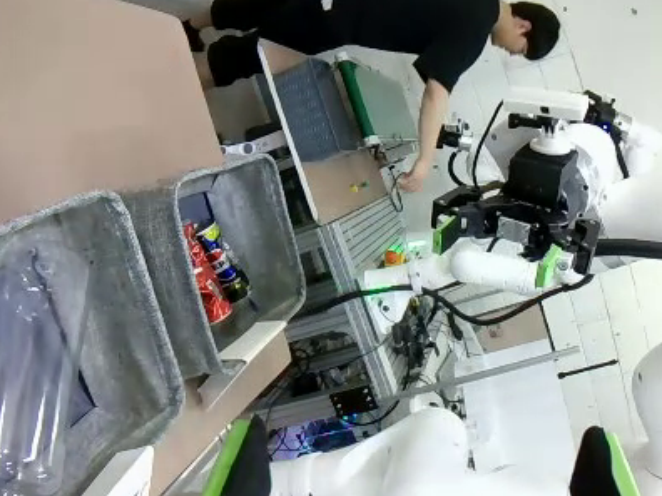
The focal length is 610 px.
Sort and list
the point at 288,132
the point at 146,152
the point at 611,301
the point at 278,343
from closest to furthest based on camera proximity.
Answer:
the point at 146,152
the point at 278,343
the point at 288,132
the point at 611,301

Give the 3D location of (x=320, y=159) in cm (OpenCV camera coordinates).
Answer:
(-3.5, -26.9, 182.9)

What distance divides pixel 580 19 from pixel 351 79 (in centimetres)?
173.7

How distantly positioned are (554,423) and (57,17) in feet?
6.157

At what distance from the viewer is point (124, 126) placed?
735 mm

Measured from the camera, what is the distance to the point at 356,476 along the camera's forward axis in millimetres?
807

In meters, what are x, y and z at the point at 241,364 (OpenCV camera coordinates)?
(-0.102, 0.130, 0.667)

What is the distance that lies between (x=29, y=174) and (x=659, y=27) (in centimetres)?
318.9

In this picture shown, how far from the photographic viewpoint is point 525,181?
0.531 metres

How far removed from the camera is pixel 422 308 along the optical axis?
93.44 inches

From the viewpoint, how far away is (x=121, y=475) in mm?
452

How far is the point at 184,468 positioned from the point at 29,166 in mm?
372

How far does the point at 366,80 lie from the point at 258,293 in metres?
1.333

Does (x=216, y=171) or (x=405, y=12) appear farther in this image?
(x=405, y=12)

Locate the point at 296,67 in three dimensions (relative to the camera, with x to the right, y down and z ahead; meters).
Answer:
(-0.107, -0.535, 1.747)

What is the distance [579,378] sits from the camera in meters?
3.377

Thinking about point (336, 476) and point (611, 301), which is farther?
point (611, 301)

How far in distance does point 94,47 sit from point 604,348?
333.8 centimetres

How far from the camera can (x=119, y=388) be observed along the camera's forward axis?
1.838 ft

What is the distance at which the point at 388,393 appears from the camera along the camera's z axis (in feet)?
6.510

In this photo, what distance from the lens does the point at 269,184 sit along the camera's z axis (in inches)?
33.84

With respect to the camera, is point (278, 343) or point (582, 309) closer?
point (278, 343)

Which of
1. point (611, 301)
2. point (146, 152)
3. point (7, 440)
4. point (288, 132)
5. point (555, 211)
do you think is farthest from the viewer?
point (611, 301)
